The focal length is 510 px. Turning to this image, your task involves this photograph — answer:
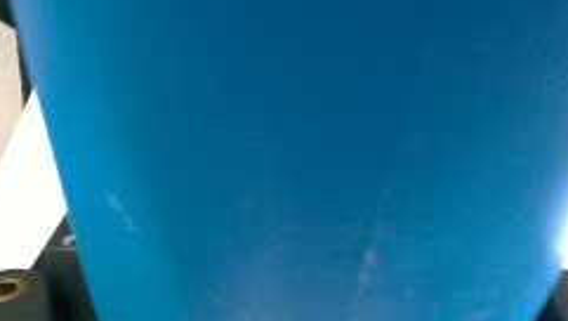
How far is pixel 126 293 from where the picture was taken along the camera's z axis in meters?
0.058

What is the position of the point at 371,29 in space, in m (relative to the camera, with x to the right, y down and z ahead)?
(0.006, -0.009, 0.038)

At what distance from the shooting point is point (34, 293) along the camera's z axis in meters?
0.069

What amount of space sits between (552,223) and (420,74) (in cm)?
2.6

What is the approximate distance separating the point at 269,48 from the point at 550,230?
0.121 feet

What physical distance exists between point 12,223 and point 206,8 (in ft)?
0.719

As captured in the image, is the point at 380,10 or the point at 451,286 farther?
the point at 451,286

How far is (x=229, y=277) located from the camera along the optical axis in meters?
0.053

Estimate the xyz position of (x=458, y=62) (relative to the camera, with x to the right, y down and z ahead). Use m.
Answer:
(0.013, -0.007, 0.040)

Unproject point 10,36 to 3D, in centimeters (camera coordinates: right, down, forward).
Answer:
(-86.4, -39.3, 152.5)

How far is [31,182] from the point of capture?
23.6 cm

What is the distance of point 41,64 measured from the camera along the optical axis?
42mm

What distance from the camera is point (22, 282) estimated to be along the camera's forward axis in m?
0.072

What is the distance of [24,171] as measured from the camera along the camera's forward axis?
9.46 inches

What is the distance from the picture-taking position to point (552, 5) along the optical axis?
1.54 inches

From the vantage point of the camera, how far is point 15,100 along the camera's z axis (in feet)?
4.271

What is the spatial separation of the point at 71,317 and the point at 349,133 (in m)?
0.057
